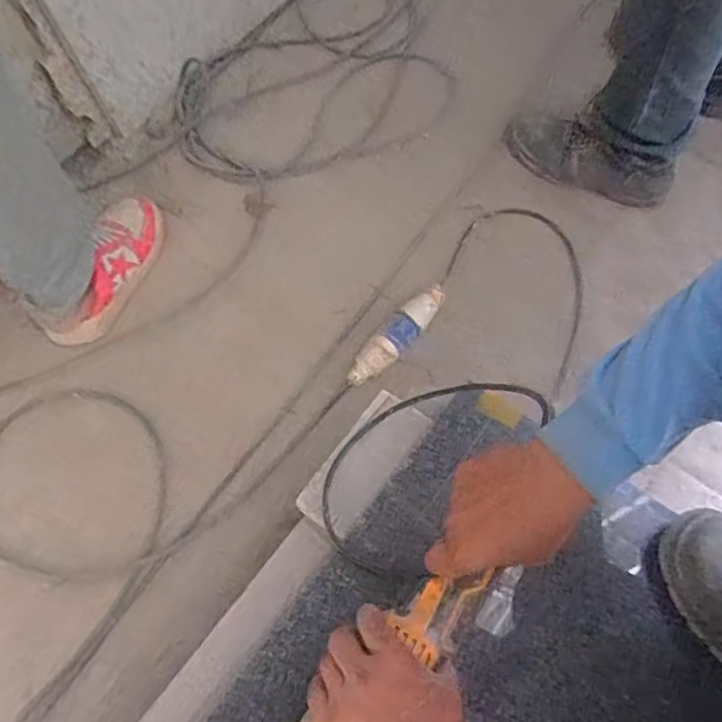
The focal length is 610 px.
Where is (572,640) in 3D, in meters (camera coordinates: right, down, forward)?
(0.205, 0.270, 0.565)

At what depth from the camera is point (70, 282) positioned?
873 mm

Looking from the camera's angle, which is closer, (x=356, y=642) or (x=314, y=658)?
(x=356, y=642)

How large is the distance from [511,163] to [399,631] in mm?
831

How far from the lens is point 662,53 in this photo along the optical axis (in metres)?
0.826

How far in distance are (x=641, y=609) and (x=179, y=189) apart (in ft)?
3.136

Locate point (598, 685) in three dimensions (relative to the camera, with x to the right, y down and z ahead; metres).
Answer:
(0.224, 0.305, 0.547)

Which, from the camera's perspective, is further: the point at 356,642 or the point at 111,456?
the point at 111,456

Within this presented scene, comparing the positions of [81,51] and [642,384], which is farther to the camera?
[81,51]

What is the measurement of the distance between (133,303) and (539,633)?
730mm

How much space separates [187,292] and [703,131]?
993 millimetres

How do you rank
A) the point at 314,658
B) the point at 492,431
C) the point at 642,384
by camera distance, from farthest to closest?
1. the point at 492,431
2. the point at 314,658
3. the point at 642,384

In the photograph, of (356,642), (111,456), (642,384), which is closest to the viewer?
(642,384)

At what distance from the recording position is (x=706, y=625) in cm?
52.0

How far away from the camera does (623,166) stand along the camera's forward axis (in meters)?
0.991

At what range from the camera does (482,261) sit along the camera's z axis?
95.2 cm

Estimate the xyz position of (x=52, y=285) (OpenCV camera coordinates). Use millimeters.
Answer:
(-413, -99, 841)

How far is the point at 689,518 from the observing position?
56.4 centimetres

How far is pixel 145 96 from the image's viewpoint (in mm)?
1106

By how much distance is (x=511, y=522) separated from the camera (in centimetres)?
41.5

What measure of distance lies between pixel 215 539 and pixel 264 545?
6.3cm

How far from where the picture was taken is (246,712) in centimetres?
53.7

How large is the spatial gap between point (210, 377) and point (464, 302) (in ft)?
1.323
